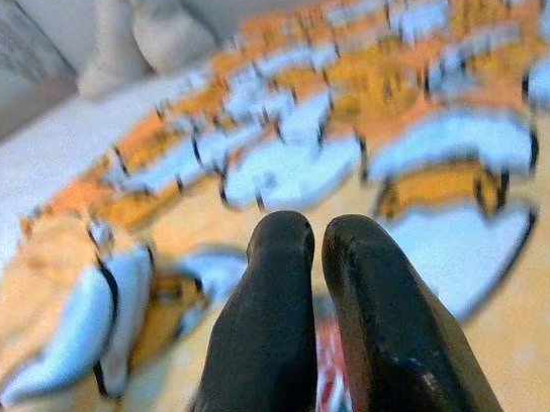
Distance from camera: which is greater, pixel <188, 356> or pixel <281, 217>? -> pixel <188, 356>
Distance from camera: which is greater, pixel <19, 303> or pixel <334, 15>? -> pixel <334, 15>
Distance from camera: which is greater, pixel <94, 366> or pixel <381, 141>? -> pixel <381, 141>
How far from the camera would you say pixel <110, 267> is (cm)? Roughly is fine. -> 30 cm
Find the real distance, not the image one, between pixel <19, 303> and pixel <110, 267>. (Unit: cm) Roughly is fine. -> 15 cm
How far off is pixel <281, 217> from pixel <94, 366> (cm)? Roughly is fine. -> 23 cm
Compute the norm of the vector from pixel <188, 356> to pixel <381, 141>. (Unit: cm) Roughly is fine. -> 26 cm
